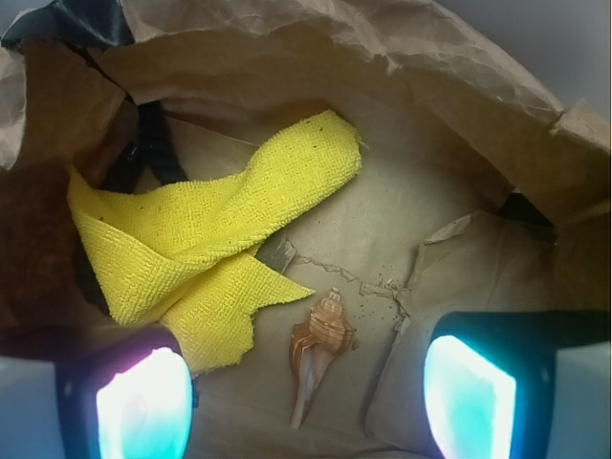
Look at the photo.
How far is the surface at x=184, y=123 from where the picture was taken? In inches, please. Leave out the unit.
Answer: 7.3
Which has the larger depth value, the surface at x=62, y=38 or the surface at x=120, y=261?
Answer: surface at x=120, y=261
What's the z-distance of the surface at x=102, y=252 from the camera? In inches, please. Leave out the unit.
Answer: 5.4
